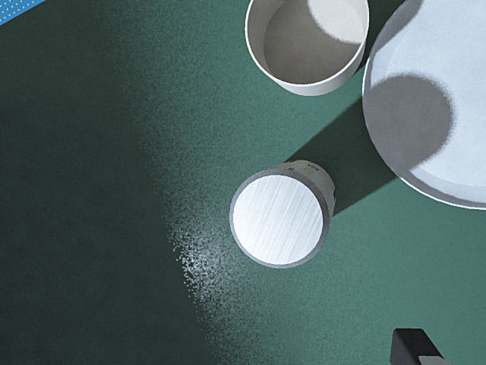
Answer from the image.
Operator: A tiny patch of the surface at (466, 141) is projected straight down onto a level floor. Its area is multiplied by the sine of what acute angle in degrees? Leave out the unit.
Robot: 90
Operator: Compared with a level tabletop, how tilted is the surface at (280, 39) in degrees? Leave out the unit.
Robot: 0
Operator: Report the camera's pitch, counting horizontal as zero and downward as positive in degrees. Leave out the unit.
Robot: 74
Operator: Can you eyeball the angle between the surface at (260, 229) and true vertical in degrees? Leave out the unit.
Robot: 90
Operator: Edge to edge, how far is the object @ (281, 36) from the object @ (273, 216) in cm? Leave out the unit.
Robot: 5.8
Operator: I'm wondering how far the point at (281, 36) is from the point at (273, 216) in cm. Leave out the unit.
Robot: 18.2
